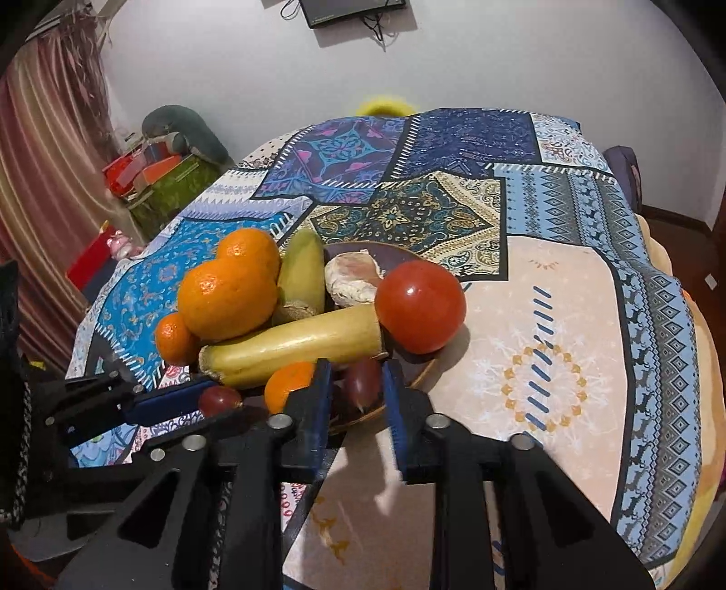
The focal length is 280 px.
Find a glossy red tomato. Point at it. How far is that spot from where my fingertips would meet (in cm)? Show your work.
Where the fingertips would meet: pixel (357, 378), depth ≈ 12.9 cm
Glossy red tomato: pixel (419, 297), depth ≈ 13.0 cm
Ahead = object depth - fingertip depth = 13.0 - 12.9 = 0.1 cm
Right of the fingertips ≈ 2.9 cm
Down from the fingertips ≈ -3.8 cm
Straight-line distance = sqrt(ahead^2 + right^2 + down^2) = sqrt(0.1^2 + 2.9^2 + (-3.8)^2) = 4.8 cm
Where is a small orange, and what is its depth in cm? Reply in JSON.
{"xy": [296, 376], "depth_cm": 12.9}
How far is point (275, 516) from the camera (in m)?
0.047
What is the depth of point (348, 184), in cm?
36.5
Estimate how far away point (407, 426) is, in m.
0.076
